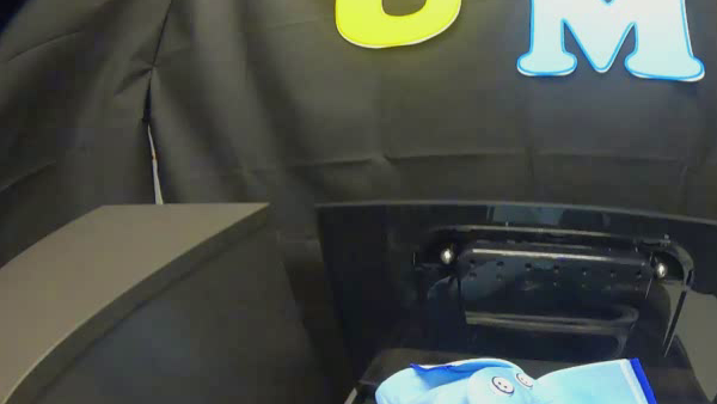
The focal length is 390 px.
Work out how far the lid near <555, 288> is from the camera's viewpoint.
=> around 22.2 cm
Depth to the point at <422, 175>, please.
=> around 79.2 cm
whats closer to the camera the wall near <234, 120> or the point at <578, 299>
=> the point at <578, 299>
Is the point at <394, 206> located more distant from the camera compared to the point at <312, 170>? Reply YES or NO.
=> NO
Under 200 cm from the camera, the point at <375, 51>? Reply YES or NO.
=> YES
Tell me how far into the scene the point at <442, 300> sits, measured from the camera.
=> around 26.7 cm
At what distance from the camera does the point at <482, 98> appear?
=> around 69.9 cm
